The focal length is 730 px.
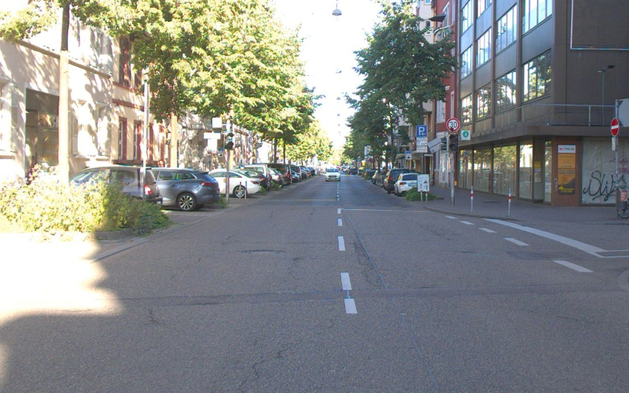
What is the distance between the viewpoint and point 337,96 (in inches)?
2540

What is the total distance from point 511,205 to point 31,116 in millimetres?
19296

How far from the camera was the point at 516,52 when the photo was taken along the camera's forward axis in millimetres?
35040

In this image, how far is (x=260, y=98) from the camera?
4451 centimetres

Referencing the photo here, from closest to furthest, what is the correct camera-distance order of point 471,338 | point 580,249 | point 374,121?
point 471,338
point 580,249
point 374,121

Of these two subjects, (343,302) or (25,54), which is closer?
(343,302)

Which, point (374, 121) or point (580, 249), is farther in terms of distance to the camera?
point (374, 121)

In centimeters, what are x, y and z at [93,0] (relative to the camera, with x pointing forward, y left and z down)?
(1619, 483, -409)

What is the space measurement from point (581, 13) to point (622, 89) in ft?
10.9

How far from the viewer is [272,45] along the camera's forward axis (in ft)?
136

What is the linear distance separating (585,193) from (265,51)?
21163mm

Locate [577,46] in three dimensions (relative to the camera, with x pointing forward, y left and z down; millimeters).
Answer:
(28605, -10523, -5733)

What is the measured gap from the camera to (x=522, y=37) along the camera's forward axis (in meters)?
34.6

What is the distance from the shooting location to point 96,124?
112 feet

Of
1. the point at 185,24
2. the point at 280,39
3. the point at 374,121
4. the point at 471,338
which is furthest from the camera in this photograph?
the point at 374,121

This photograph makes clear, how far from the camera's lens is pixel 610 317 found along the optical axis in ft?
25.3

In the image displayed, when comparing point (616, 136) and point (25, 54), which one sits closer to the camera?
point (616, 136)

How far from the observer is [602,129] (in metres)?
28.0

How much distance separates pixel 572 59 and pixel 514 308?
75.2ft

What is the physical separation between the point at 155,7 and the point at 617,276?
70.7 feet

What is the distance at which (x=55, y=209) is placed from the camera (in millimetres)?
15447

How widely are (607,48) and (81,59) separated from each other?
2215 cm

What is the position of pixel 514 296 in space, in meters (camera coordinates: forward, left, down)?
(8.90, -2.45, 1.17)
